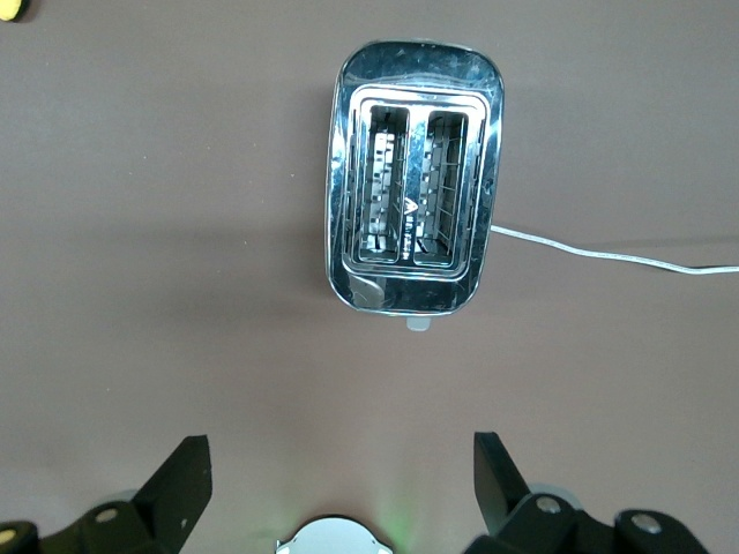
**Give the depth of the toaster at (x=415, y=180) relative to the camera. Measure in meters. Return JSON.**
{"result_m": 0.406}

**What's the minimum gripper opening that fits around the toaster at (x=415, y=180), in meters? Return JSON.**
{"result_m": 0.155}

